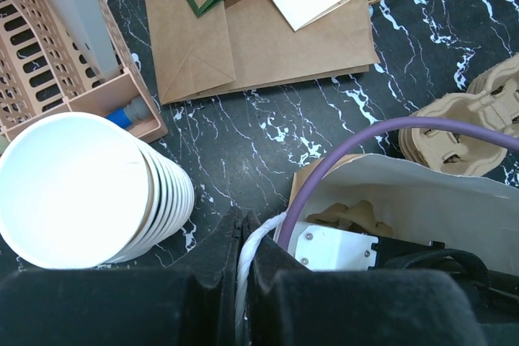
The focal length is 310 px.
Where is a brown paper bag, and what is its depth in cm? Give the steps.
Position in the image: (276, 55)
Endpoints: (152, 52), (369, 21)
Apparent span = sqrt((369 - 152)^2 + (52 - 21)^2) = 219 px
Actual span ≈ 30.6 cm
Distance from the camera = focal length * actual span / apparent span = 310 * 30.6 / 219 = 43.3 cm
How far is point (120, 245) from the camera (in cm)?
17.1
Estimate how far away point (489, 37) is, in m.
0.470
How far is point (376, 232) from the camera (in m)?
0.299
